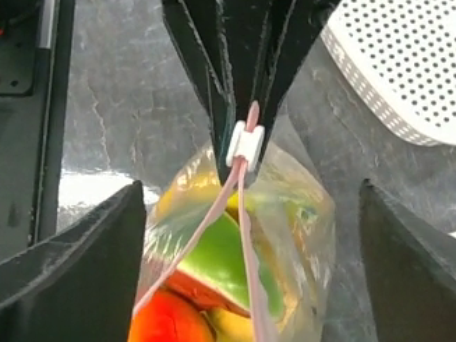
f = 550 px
(1) How far the fingers are from the bag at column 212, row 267? Reply in plain English.
Solution: The distance from the fingertips to the bag is 13.1 centimetres.
